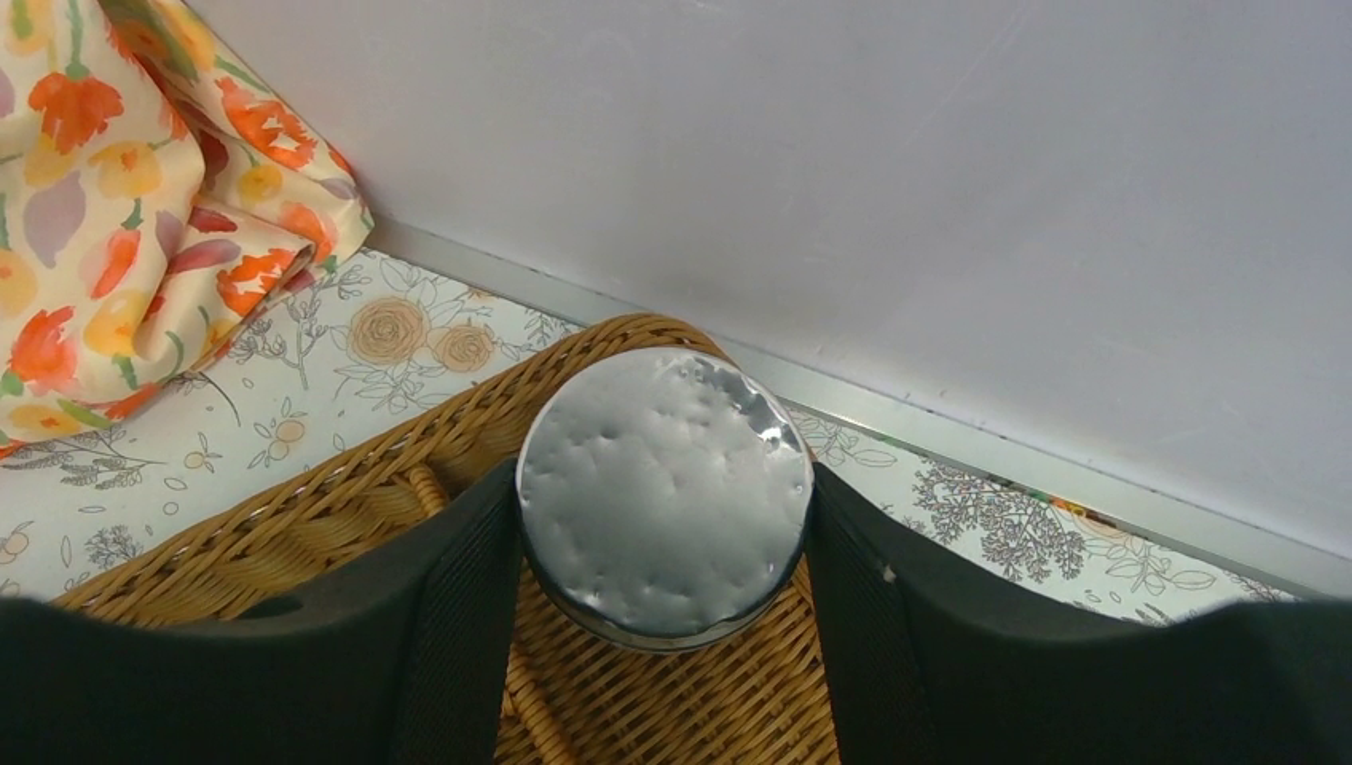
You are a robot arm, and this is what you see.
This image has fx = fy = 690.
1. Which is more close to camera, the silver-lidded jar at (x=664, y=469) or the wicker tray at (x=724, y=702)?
silver-lidded jar
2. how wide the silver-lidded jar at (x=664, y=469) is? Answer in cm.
5.4
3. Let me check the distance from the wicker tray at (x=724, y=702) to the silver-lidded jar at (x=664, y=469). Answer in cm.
17.9
